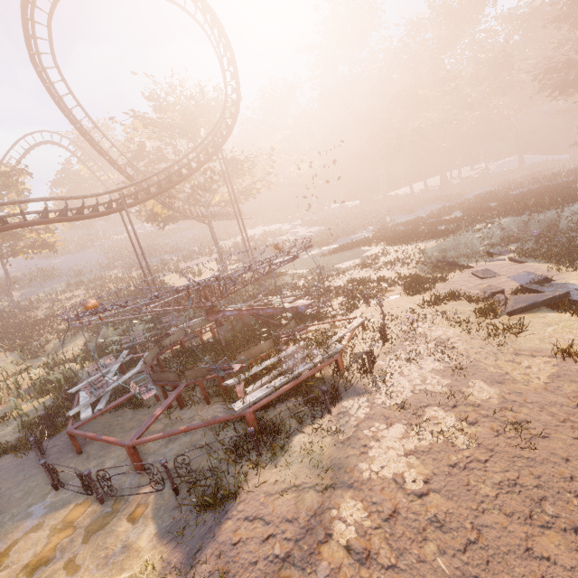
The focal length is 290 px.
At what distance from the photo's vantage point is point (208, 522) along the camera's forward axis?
17.8 ft

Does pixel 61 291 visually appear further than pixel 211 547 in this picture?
Yes

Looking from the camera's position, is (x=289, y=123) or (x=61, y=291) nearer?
(x=61, y=291)

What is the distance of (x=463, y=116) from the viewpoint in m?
61.7

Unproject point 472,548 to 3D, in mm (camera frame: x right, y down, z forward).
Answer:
(2583, 3650, 4062)

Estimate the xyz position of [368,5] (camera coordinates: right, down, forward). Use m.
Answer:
(14.85, -53.21, 54.31)

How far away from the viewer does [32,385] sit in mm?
15602

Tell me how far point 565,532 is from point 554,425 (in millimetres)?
2151

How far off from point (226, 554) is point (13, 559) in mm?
5071

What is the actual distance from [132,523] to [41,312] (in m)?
34.6

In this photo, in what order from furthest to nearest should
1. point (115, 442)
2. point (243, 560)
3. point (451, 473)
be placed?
point (115, 442) → point (451, 473) → point (243, 560)

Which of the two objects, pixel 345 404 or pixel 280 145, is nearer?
pixel 345 404

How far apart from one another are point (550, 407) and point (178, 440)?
918 cm

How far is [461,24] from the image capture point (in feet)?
180

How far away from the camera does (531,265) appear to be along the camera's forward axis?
14414 mm

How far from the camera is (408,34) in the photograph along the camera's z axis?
51.8m

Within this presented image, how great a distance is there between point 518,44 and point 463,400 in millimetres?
77273

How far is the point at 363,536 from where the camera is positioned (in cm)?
447

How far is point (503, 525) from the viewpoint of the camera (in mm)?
4203

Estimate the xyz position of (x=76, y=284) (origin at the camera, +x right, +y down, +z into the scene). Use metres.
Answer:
(-28.68, -0.67, 38.97)

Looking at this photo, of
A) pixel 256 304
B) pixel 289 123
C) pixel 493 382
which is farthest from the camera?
pixel 289 123

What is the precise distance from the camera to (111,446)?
30.4 ft

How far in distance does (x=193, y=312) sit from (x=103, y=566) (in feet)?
60.4
